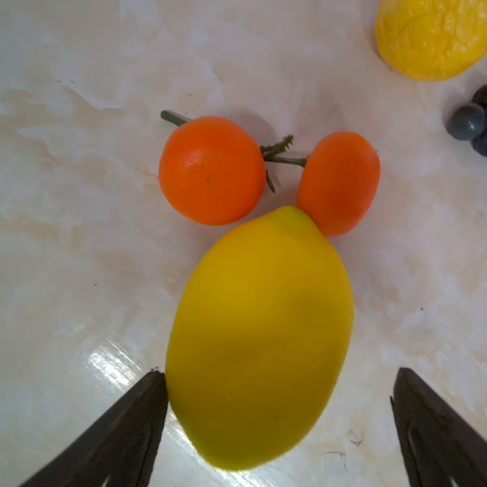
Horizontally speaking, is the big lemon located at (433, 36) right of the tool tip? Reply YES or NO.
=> YES
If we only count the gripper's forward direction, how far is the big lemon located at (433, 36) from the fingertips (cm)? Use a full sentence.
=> The fingertips would come level with the big lemon located at (433, 36) after a forward move of 8.1 centimetres.
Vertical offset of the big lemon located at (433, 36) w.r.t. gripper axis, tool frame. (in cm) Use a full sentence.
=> For the arm to point straight at the big lemon located at (433, 36), its up/down shift in the gripper's own frame is 10.6 centimetres up.
